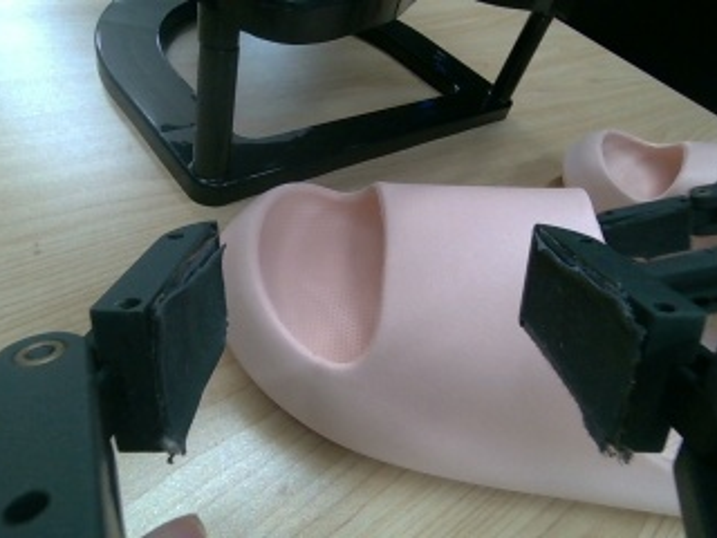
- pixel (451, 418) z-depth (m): 0.155
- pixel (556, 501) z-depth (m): 0.180
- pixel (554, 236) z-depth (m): 0.101
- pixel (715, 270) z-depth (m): 0.165
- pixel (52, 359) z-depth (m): 0.068
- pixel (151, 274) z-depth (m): 0.081
